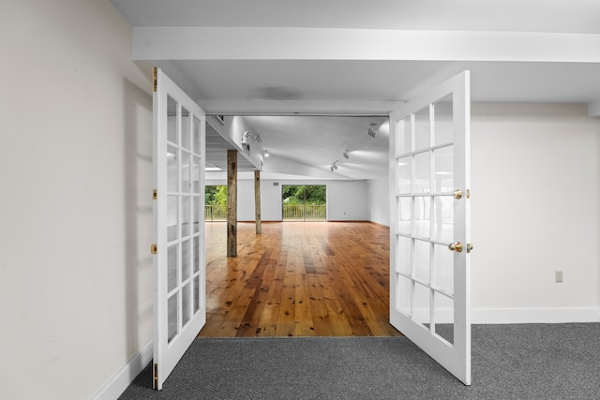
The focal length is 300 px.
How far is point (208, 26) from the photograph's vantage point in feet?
6.03

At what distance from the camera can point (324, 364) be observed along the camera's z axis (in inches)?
77.5

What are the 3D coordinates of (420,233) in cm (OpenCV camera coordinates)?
(89, 25, 224)

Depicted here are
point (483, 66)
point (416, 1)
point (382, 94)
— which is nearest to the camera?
point (416, 1)

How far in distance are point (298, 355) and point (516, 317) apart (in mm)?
1962

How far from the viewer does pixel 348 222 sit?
13539 millimetres

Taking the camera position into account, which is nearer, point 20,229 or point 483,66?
point 20,229

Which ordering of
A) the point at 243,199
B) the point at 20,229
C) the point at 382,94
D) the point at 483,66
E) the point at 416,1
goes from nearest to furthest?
1. the point at 20,229
2. the point at 416,1
3. the point at 483,66
4. the point at 382,94
5. the point at 243,199

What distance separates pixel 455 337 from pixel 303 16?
2.09 meters

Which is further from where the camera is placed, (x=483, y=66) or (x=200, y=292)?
(x=200, y=292)

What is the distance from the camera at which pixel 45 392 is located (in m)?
1.19

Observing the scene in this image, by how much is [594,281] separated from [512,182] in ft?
3.76

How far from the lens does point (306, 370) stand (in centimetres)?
191

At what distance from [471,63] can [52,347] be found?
2.62m

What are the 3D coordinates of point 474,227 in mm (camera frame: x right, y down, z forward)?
(1527, 237, 2652)

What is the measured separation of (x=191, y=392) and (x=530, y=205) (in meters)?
3.00

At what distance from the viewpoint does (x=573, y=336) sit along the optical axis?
7.80ft

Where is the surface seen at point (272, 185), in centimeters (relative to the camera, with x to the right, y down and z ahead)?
(-124, -63, 1363)

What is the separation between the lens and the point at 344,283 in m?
3.95

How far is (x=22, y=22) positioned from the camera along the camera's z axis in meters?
1.11

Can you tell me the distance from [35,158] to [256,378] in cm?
158

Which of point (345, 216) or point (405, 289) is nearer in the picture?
point (405, 289)

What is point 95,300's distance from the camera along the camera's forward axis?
4.91 feet
